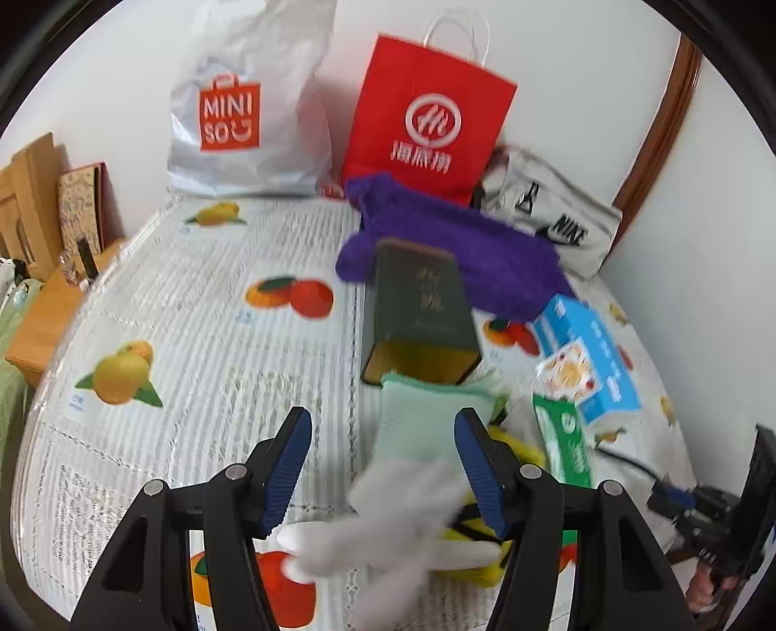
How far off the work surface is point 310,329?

0.0 centimeters

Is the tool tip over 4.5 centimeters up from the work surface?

yes

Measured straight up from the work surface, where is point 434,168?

8.0 centimeters

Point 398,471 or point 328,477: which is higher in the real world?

point 398,471

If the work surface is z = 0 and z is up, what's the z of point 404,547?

2.4 centimeters

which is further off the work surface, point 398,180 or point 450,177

point 450,177

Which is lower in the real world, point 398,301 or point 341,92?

point 398,301

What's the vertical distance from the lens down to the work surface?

19.8 centimeters

